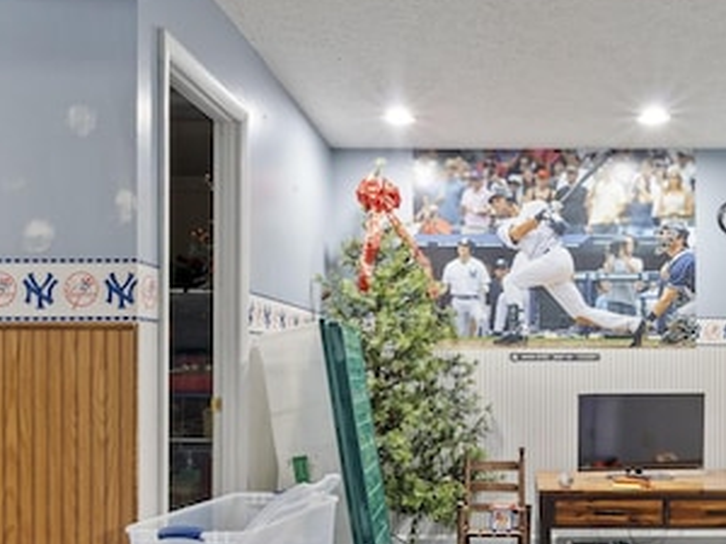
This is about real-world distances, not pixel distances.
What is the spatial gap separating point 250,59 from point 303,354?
127 cm

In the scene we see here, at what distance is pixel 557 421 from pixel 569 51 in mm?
2245

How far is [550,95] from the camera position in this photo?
148 inches

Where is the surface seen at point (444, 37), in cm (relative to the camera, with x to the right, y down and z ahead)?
(36, -96, 322)

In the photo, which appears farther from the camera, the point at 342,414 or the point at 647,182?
the point at 647,182

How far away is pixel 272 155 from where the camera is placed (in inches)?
146

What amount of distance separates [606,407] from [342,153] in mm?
2279

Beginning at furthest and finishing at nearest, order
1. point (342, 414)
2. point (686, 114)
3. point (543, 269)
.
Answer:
point (543, 269), point (686, 114), point (342, 414)

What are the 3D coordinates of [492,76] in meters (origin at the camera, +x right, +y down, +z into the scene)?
(0.62, -0.90, 3.57)

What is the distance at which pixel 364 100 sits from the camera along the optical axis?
401 centimetres

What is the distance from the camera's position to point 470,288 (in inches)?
184

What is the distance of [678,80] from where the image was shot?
347 cm

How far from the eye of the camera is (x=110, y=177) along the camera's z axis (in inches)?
96.5

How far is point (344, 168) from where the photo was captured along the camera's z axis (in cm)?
489

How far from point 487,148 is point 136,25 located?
8.65 feet

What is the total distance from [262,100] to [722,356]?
120 inches

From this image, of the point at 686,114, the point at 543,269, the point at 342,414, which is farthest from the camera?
the point at 543,269

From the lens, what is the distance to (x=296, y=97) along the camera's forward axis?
4056 mm

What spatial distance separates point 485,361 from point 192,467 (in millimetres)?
1789

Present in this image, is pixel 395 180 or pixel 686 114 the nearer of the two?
pixel 686 114

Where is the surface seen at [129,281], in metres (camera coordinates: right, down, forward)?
(-0.66, 0.04, 2.40)

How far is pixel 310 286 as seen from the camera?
432 centimetres
